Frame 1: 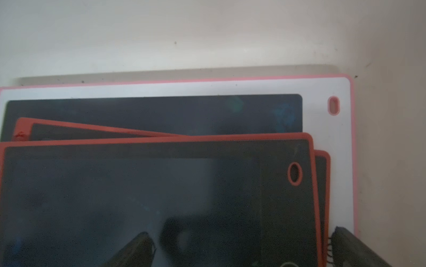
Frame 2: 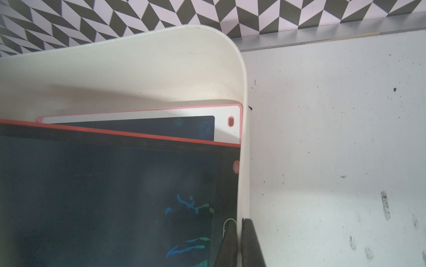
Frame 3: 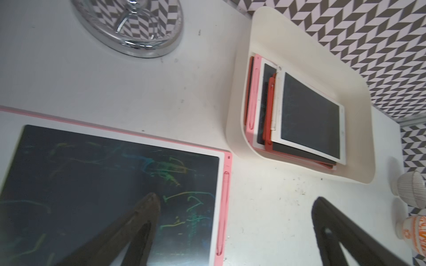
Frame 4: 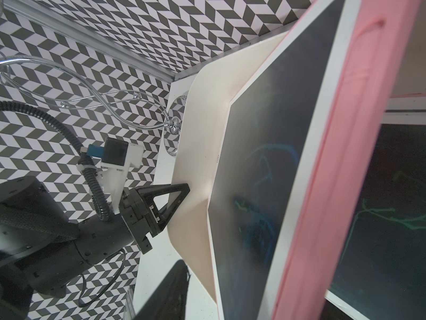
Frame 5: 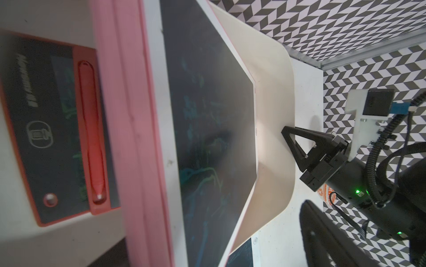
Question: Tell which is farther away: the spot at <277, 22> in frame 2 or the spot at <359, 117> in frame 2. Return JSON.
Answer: {"value": "spot at <277, 22> in frame 2"}

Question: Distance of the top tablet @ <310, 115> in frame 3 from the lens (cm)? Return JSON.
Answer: {"value_cm": 36.2}

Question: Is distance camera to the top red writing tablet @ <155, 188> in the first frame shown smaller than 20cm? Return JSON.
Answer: {"value": true}

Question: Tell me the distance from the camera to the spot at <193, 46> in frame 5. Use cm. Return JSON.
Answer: {"value_cm": 8.4}

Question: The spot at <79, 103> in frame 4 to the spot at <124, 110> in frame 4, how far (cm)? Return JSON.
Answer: {"value_cm": 11.7}

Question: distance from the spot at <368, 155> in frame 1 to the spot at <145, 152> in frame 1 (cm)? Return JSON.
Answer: {"value_cm": 14.1}

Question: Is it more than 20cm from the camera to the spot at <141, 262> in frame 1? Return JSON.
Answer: {"value": false}

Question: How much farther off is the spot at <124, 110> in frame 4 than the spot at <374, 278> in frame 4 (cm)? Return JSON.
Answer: {"value_cm": 45.4}

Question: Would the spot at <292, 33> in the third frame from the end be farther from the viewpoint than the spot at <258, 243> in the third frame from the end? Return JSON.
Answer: {"value": true}

